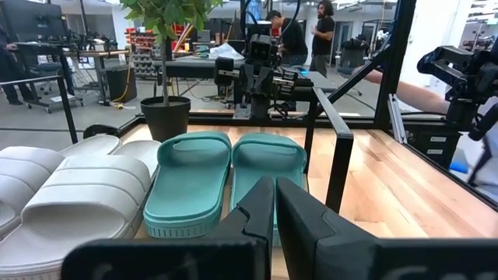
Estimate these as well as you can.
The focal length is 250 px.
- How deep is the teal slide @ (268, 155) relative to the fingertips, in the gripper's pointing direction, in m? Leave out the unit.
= 0.227
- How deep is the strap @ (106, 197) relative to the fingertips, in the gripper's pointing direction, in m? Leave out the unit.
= 0.130
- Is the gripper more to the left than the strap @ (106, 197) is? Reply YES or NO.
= NO
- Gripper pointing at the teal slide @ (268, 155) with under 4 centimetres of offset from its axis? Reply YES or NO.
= NO
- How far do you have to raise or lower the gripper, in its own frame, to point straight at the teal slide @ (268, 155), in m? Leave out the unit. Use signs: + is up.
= -0.082
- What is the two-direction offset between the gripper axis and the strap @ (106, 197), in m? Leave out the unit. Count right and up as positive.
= [-0.163, -0.089]
